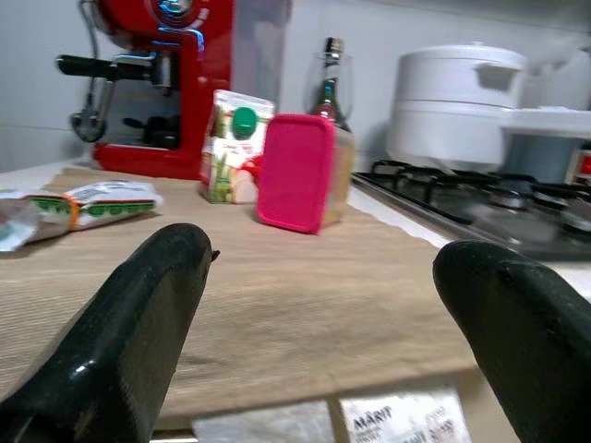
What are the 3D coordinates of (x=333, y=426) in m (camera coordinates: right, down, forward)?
(0.021, 0.116, 0.201)

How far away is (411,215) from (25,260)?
1.136ft

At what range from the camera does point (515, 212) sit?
1.313 feet

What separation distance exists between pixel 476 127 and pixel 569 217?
23.3cm

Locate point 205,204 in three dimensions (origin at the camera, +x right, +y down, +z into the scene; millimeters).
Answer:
(-88, -10, 360)

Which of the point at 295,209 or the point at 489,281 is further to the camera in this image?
the point at 295,209

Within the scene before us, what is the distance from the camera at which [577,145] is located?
62.2cm

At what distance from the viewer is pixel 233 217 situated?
0.320 m

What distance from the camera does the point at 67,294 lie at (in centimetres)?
17.2

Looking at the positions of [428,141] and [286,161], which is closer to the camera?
[286,161]

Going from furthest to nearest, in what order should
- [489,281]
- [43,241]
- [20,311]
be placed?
[43,241] > [20,311] > [489,281]

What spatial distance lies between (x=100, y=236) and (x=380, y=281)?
18.1 cm

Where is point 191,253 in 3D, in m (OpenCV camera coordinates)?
(-0.025, 0.009, 0.087)

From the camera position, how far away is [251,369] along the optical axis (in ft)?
0.604

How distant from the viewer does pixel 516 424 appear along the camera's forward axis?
73 millimetres

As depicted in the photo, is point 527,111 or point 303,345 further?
point 527,111

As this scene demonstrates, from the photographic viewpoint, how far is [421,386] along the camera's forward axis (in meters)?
0.212

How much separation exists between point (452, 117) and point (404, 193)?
14.0 centimetres

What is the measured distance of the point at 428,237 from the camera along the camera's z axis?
327 mm

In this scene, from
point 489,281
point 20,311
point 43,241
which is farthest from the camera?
point 43,241

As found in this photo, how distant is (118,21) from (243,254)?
1.267 feet

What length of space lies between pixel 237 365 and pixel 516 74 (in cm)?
54.8

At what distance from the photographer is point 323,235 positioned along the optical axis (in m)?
0.290
